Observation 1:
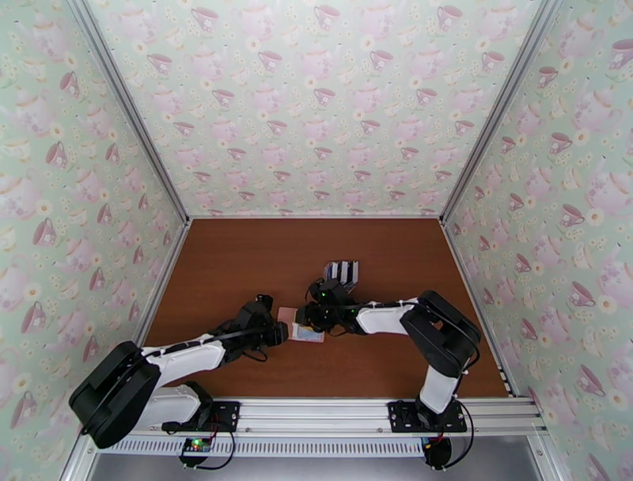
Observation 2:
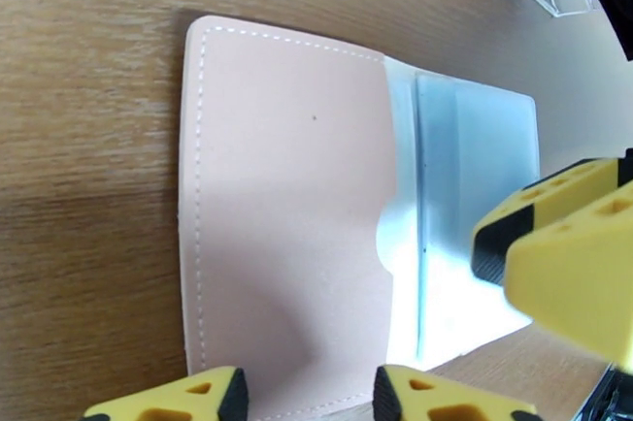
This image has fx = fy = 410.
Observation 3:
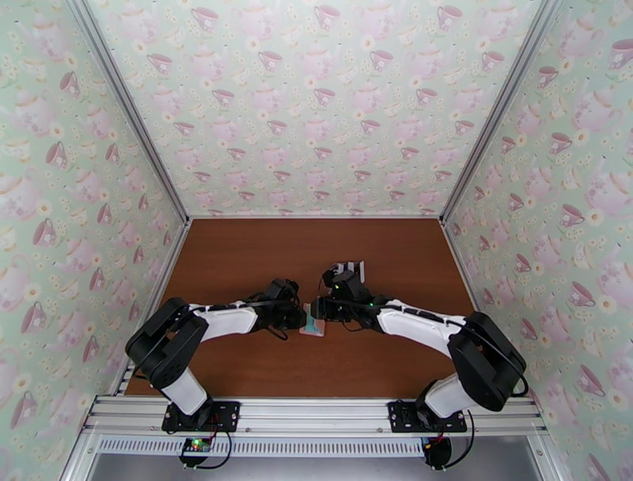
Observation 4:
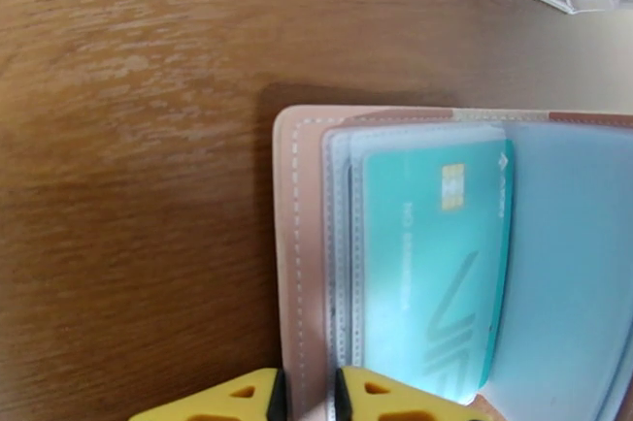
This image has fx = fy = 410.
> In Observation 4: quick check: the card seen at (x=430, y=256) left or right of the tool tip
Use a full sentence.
For alignment with the card seen at (x=430, y=256), the direction of travel is right.
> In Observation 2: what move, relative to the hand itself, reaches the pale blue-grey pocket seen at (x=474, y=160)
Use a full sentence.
The hand-frame displacement from the fingertips to the pale blue-grey pocket seen at (x=474, y=160) is 2.1 inches right, 1.0 inches up and 2.6 inches forward.
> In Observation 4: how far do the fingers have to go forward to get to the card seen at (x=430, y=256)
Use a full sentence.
The forward distance from the fingertips along the gripper's axis to the card seen at (x=430, y=256) is 0.6 inches.
